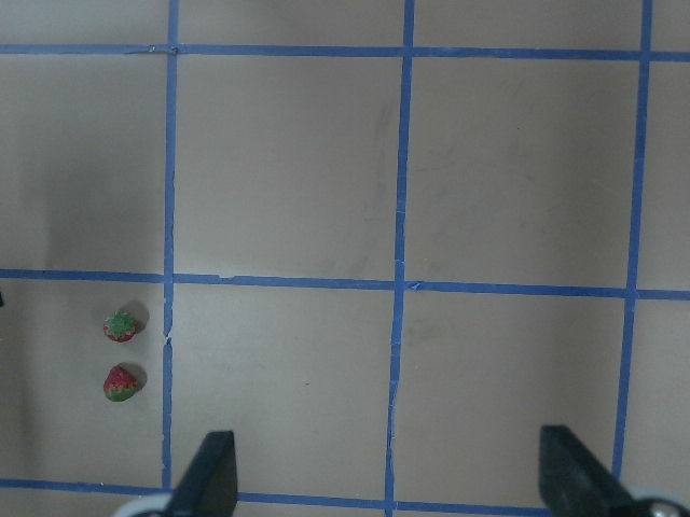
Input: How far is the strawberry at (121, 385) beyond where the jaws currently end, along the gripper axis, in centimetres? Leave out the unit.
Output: 34.6
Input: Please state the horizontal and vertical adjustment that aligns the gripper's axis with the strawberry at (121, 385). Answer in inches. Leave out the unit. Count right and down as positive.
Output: -9.8, 4.3
